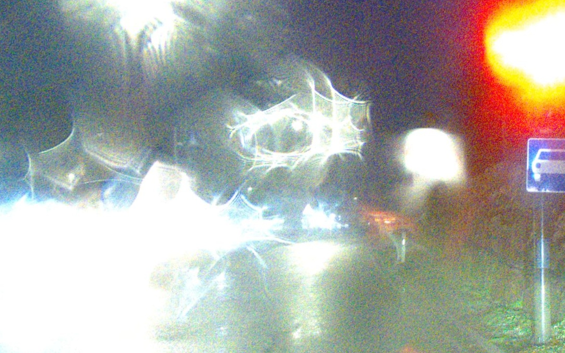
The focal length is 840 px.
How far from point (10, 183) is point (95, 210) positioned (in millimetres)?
16907

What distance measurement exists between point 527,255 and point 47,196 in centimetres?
1303

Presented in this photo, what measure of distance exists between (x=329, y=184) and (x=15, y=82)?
52.2 m

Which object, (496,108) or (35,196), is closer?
(496,108)

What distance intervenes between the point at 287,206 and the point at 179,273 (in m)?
46.0

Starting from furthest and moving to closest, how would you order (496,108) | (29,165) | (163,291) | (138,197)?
(138,197) → (29,165) → (163,291) → (496,108)

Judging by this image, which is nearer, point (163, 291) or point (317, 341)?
point (317, 341)

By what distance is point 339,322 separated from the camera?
12.8 metres

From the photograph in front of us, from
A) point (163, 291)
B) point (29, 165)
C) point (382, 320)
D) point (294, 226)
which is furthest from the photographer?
point (294, 226)

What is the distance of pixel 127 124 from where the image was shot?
2689cm

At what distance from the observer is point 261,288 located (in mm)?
19092

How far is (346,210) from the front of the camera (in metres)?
70.5

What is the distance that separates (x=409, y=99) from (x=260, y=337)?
1451cm

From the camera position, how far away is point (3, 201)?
63.5 feet

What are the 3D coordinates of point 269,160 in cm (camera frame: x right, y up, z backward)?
(-108, 123, -7064)

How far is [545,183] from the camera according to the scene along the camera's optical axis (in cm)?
957

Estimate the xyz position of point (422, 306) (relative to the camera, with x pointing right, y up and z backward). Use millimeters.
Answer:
(2603, -2319, -15414)

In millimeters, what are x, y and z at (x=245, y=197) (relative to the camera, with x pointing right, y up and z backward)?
(-3086, -1706, -70725)

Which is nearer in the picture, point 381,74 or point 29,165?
point 29,165

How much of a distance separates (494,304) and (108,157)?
218 feet

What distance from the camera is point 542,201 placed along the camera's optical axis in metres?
9.59

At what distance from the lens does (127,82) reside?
88.5 feet

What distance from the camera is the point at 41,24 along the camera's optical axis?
19361 mm
